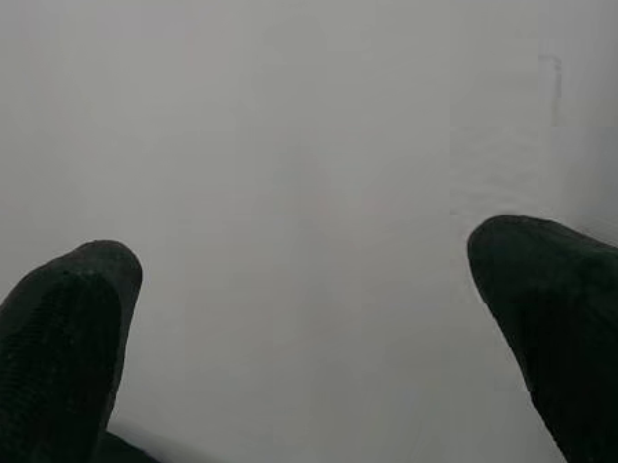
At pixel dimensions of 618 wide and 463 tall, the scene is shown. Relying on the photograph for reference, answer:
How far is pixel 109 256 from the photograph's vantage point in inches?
3.48

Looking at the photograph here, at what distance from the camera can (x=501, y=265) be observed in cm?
9.1

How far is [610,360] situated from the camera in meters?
0.07

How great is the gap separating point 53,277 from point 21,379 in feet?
0.06

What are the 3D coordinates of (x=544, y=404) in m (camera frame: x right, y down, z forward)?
(0.033, 0.024, 0.083)

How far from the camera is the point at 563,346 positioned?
0.258 ft

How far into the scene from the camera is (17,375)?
0.200 feet

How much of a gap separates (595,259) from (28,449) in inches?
2.79

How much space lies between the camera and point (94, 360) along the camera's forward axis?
0.07 m

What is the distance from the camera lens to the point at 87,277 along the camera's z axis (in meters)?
0.08

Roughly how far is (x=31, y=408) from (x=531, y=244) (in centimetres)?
7.0

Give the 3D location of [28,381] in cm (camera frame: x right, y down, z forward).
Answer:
(-3.1, 1.6, 6.1)

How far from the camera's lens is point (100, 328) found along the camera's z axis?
0.247 ft

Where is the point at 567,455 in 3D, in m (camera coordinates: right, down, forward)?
(0.035, 0.030, 0.080)

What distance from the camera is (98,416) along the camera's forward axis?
0.245ft
